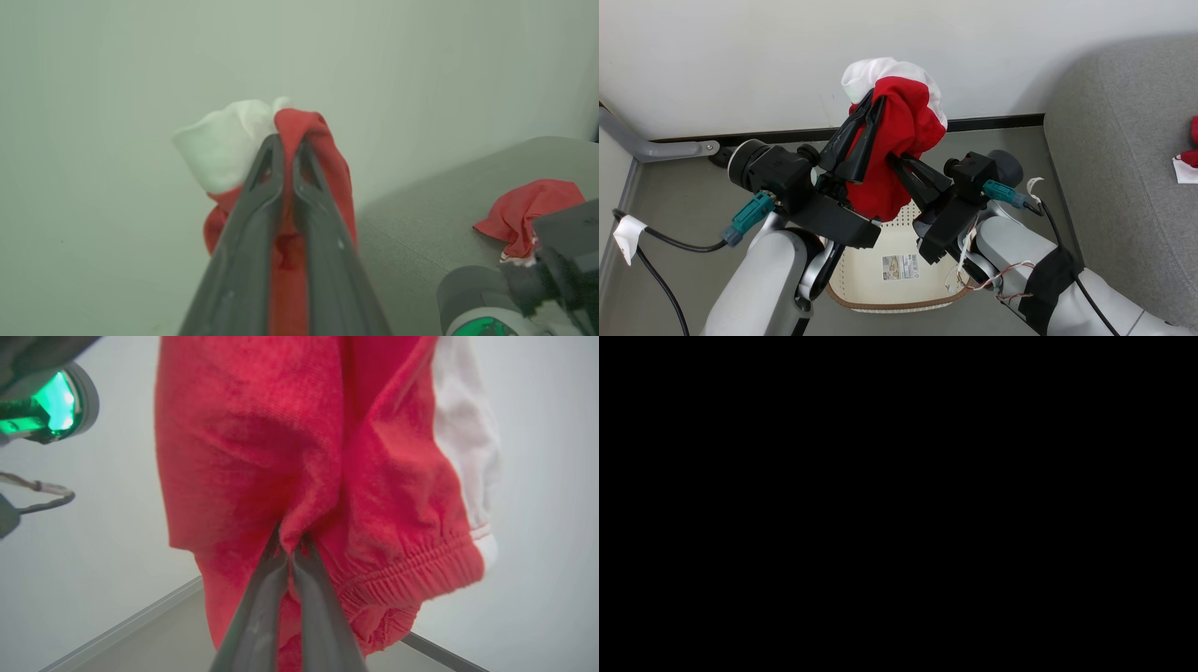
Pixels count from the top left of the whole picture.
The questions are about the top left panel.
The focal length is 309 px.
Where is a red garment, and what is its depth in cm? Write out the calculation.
Pixel: (530, 206)
Edge pixels: (501, 240), (560, 180)
Size in the image = √((560 − 501)² + (240 − 180)²) = 84 px
Physical size ≈ 13.9 cm
Depth = focal length × physical size ÷ size in the image = 309 × 13.9 ÷ 84 = 51.1 cm
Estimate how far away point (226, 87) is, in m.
0.506
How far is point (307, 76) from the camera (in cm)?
58.0
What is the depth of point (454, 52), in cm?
77.1
